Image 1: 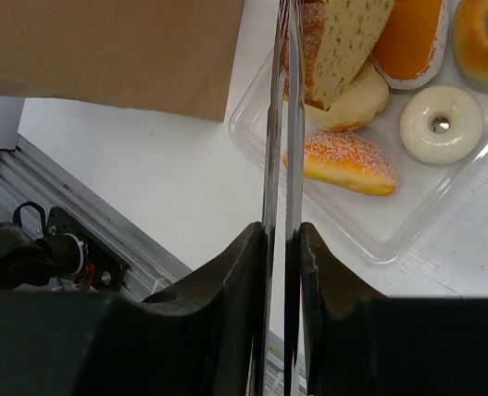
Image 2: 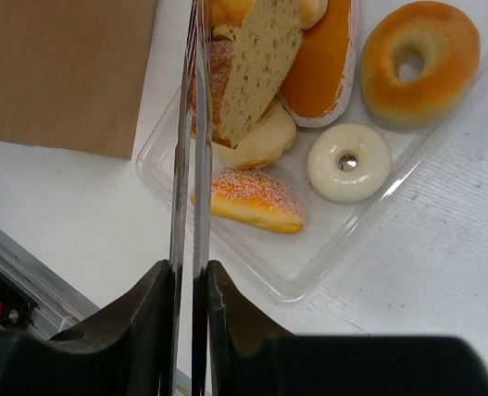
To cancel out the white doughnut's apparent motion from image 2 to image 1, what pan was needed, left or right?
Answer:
right
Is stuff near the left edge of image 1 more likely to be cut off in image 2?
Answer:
yes
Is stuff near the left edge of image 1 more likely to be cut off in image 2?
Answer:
yes
